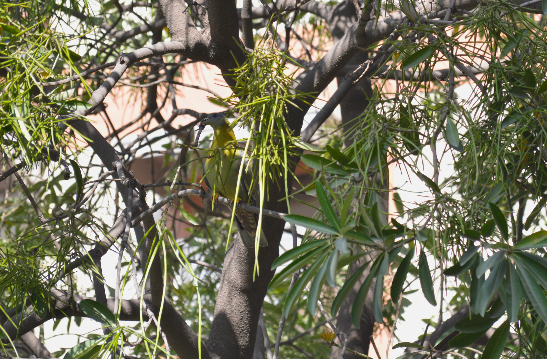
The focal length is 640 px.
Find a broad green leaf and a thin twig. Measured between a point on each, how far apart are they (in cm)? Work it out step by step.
Broad green leaf: at (365, 291), depth: about 135.4 cm
Thin twig: at (121, 249), depth: about 130.6 cm
Offset in the image plane: about 51.5 cm
Depth offset = 135.4 - 130.6 = 4.8 cm
Straight-line distance = sqrt(offset in the image plane^2 + depth offset^2) = sqrt(51.5^2 + 4.8^2) = 51.7 cm
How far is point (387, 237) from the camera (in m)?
1.282
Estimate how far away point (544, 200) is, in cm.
152.0
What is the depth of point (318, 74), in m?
1.991
